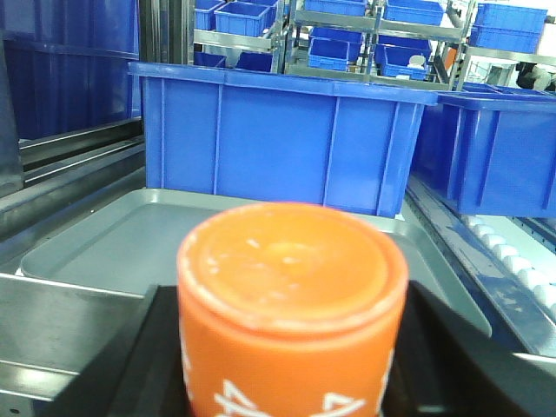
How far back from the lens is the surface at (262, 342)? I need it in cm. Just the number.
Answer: 7.0
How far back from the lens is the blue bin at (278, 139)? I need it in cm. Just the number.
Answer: 51.4
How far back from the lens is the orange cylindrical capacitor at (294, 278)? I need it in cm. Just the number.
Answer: 8.1
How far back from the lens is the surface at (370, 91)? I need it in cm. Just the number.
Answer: 48.4
